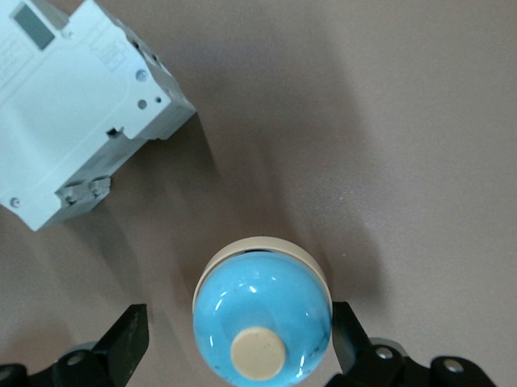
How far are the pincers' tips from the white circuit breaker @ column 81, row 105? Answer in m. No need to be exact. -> 0.12 m
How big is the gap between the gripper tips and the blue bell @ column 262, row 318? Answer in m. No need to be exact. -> 0.06 m
